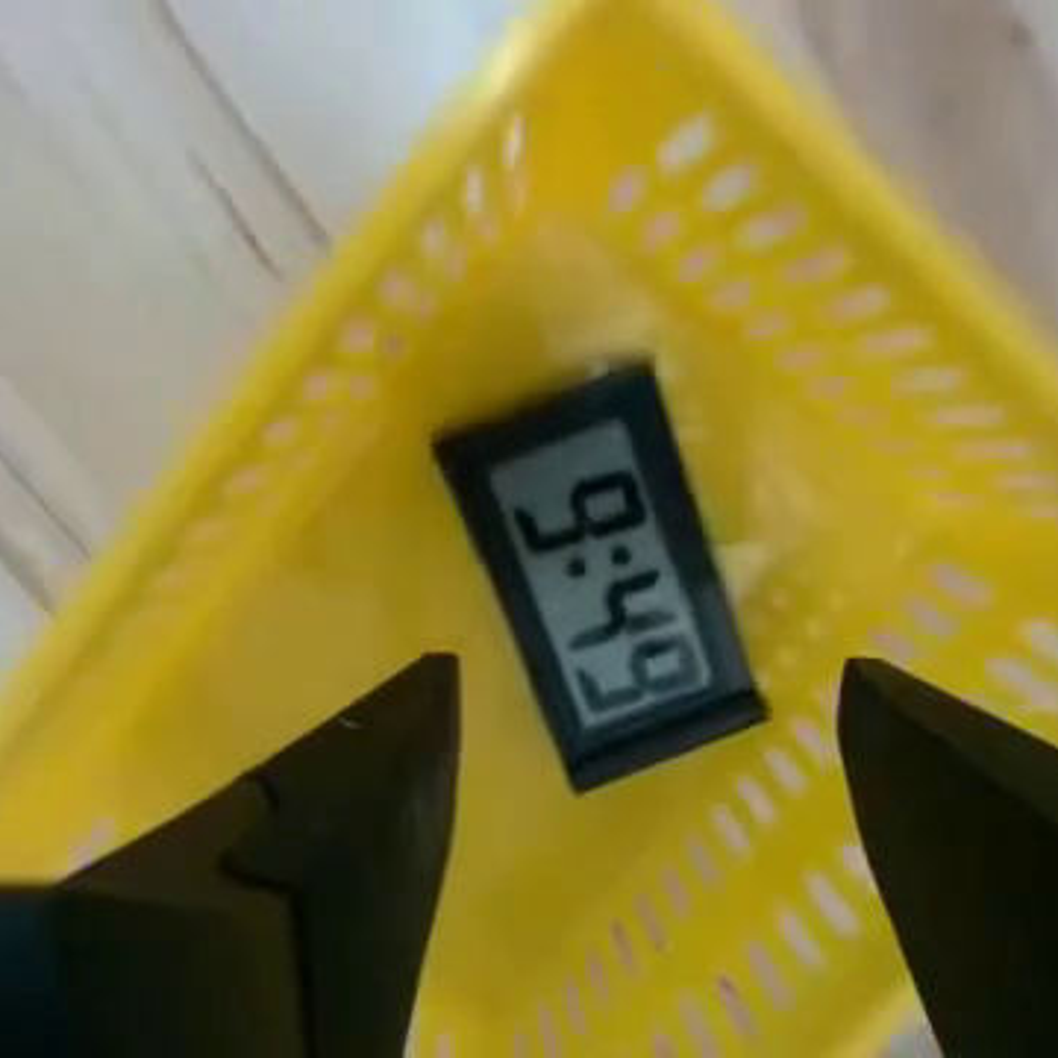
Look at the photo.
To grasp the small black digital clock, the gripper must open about 3.3 centimeters.
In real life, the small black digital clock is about 6.0 centimeters long.
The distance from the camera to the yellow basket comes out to 13.9 centimeters.
